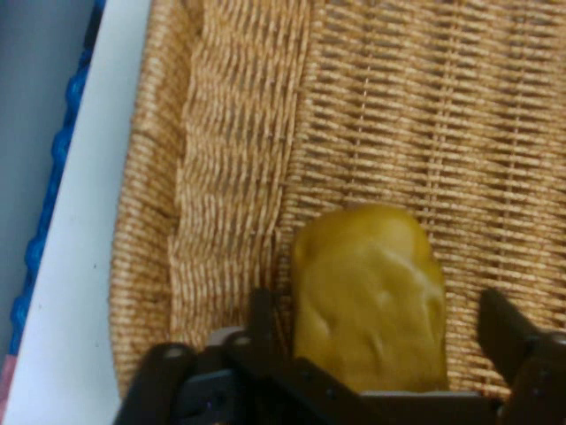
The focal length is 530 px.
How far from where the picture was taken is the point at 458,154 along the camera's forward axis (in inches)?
8.91

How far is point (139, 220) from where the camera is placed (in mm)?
200

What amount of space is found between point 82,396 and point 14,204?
28.9 cm

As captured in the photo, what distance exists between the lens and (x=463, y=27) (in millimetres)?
231

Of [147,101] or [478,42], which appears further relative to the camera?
[478,42]

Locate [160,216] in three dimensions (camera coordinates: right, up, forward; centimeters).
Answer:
(-4.8, -0.2, 21.0)

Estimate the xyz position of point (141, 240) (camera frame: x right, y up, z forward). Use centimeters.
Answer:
(-5.3, -1.1, 20.1)

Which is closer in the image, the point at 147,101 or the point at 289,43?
the point at 147,101

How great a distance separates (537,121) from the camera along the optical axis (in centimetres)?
22.6

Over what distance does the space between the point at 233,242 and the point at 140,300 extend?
45 millimetres

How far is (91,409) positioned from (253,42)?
0.175 m

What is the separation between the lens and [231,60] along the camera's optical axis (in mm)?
229

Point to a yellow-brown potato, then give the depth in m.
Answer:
(367, 297), 0.181 m

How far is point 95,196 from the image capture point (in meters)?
0.247

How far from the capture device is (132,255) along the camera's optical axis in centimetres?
19.7

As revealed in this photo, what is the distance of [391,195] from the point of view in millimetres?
226

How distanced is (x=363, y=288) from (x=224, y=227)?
6.9cm
